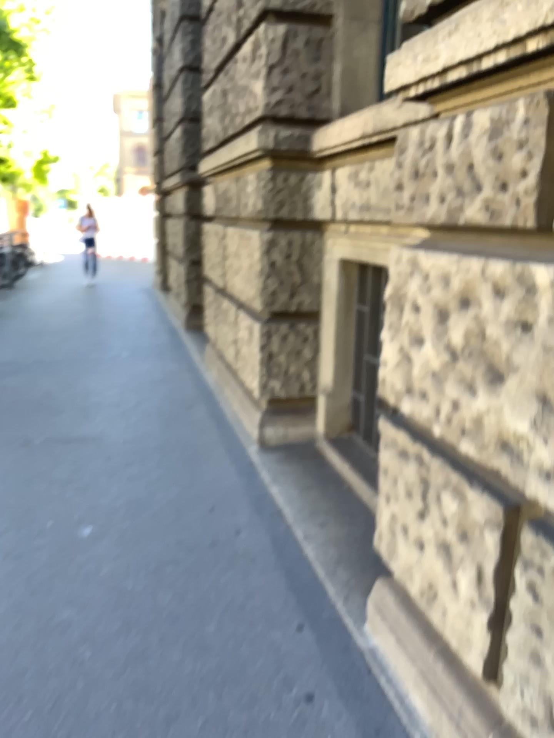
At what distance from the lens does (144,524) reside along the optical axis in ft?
9.25

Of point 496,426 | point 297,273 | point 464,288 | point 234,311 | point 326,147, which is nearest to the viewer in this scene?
point 496,426

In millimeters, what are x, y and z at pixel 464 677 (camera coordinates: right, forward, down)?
(450, 1515, 750)

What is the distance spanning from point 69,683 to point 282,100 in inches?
109

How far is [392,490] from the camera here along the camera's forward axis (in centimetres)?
181

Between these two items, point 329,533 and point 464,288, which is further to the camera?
point 329,533

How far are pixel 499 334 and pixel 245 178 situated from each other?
9.20 feet

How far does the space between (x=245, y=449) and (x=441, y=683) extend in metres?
2.22

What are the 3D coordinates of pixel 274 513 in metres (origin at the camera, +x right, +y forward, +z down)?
(-0.02, 2.93, 0.68)

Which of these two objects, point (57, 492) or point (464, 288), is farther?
point (57, 492)

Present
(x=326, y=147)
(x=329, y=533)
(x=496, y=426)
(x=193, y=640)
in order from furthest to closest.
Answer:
1. (x=326, y=147)
2. (x=329, y=533)
3. (x=193, y=640)
4. (x=496, y=426)

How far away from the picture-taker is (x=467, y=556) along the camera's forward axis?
145 centimetres

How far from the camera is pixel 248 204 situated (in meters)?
3.81

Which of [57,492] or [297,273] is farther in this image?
[297,273]

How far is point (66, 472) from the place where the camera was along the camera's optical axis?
339 cm

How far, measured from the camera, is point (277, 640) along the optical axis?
2.06 meters

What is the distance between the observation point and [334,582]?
7.68 feet

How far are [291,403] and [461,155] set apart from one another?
2410 mm

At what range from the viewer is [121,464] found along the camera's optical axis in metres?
3.51

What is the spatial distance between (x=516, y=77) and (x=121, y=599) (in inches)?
80.2

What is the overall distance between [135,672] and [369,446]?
173cm

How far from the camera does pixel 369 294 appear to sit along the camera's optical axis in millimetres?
3273

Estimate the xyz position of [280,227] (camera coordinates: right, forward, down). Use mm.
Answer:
(9, 3391, -751)
